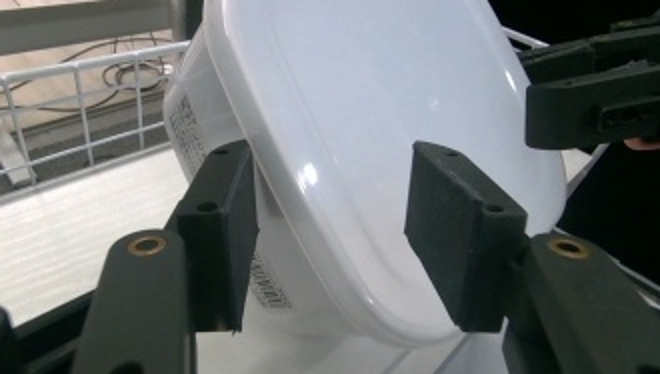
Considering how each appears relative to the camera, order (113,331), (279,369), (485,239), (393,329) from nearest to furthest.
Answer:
(113,331)
(485,239)
(393,329)
(279,369)

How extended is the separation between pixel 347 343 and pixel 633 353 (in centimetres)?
32.4

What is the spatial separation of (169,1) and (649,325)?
185.9 cm

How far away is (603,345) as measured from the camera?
0.06 metres

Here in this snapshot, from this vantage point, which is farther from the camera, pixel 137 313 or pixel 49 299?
pixel 49 299

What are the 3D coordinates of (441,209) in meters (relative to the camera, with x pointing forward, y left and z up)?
(0.095, -0.024, -0.005)

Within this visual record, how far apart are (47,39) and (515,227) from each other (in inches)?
66.90

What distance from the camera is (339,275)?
0.14 metres

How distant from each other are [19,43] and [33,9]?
0.12 metres

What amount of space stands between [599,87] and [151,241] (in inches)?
5.58

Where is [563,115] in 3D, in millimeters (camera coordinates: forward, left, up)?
(147, -76, 24)

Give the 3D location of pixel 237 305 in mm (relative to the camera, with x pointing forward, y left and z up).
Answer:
(85, 19, -23)

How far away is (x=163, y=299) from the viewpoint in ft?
0.20

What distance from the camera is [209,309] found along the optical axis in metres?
0.08

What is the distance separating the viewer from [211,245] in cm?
8.0

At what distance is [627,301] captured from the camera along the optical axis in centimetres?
6.4

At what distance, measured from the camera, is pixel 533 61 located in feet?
0.66

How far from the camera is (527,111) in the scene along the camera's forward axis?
15.4 centimetres

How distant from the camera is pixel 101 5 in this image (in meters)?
1.45

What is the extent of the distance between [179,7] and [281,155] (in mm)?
1675

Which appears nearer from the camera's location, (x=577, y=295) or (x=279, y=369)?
(x=577, y=295)

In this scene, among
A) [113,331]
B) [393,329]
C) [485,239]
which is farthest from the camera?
[393,329]

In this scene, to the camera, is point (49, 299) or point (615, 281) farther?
point (49, 299)
